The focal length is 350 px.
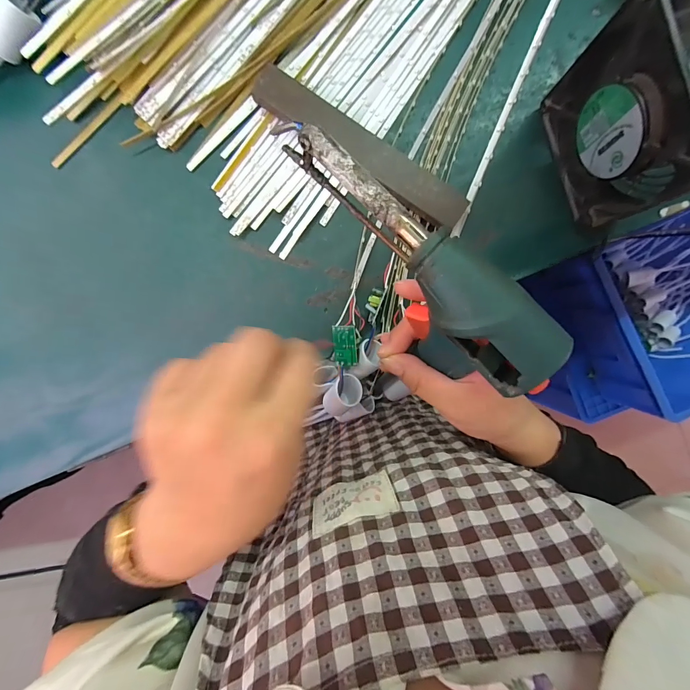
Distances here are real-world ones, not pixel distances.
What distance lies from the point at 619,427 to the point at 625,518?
1.343 m

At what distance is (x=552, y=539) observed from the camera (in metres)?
0.196

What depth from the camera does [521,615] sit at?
0.176 meters

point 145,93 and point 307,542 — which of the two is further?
point 145,93

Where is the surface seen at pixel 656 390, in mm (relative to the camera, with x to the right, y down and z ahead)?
(571, 83, 637)

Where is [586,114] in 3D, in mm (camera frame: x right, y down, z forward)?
(180, -172, 259)

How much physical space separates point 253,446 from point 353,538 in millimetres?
113

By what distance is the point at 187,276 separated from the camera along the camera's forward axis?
0.322 metres

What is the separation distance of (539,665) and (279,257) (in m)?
0.315

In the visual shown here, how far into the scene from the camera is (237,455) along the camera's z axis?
0.145 meters

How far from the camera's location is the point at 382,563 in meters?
0.199

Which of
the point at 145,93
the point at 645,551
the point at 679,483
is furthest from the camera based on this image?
the point at 679,483

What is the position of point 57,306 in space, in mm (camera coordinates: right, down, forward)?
(-272, -36, 329)

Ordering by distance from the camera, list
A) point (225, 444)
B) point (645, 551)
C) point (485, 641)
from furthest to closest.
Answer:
1. point (645, 551)
2. point (485, 641)
3. point (225, 444)

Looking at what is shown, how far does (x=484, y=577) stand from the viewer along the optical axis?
0.193m

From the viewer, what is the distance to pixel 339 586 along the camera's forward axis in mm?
195

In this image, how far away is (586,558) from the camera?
186 mm

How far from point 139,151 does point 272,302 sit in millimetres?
180

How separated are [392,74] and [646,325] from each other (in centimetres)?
75.3

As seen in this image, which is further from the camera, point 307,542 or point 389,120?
point 389,120

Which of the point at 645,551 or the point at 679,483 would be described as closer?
the point at 645,551

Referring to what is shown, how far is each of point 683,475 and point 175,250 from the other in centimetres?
175.5

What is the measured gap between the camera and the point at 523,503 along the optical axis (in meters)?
0.214
